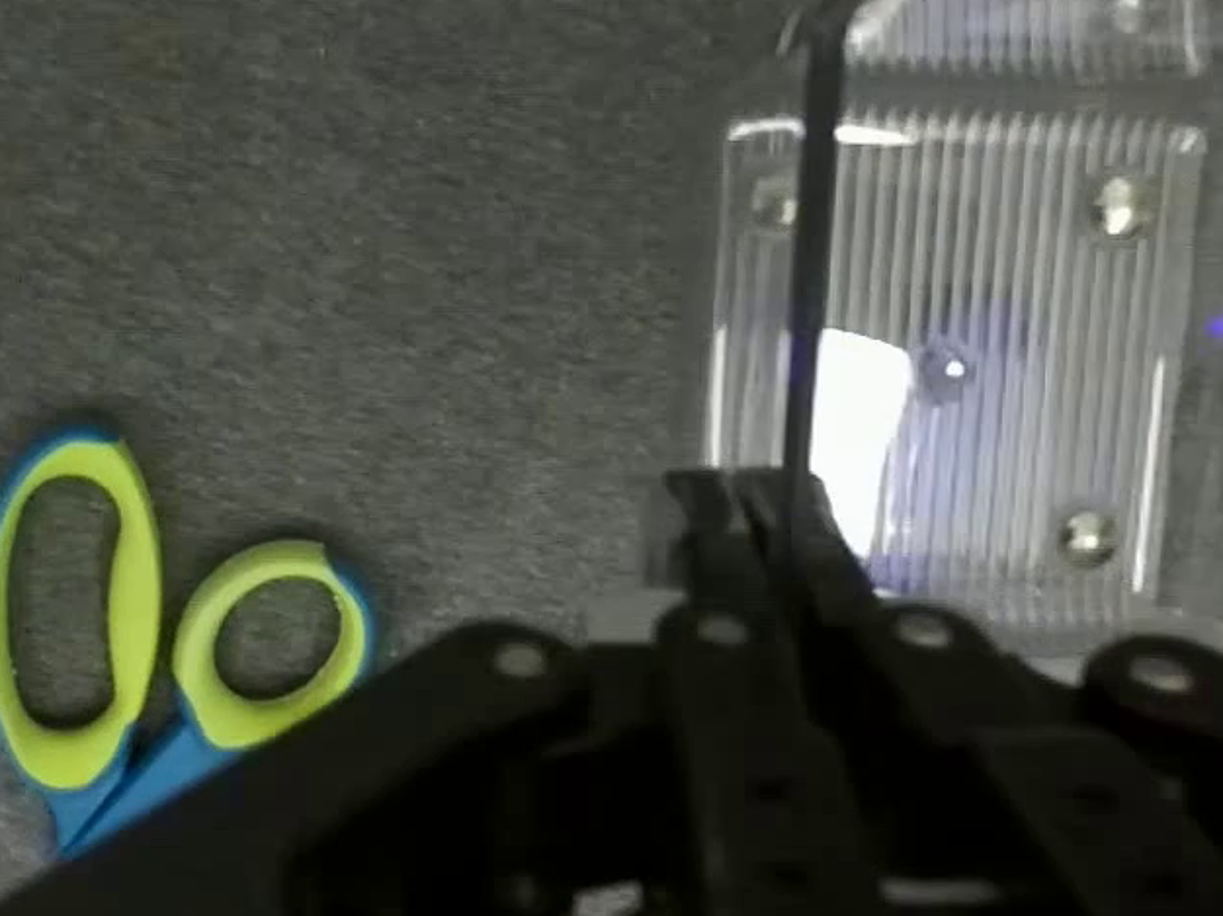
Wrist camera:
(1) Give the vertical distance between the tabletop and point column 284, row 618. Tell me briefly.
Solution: Measured up from the tabletop, point column 284, row 618 is at 0.0 centimeters.
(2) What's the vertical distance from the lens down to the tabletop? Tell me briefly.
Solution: The lens's height over the tabletop is 29.5 centimeters.
